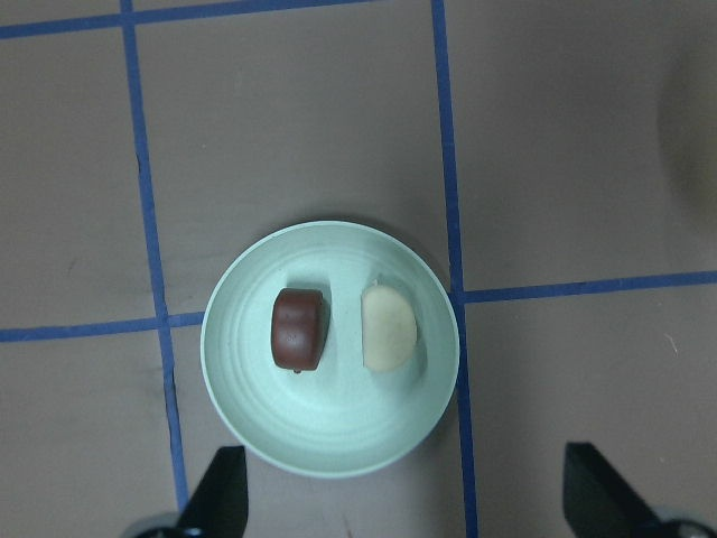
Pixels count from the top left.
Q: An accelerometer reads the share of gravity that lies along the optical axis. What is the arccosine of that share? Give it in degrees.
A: About 6°
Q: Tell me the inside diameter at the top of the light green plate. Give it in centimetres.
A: About 19.4cm
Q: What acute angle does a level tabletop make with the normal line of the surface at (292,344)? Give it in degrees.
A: About 86°
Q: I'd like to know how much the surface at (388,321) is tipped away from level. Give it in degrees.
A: About 31°
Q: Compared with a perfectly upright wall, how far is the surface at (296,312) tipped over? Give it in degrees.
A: About 69°
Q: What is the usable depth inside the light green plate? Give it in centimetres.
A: About 2.4cm
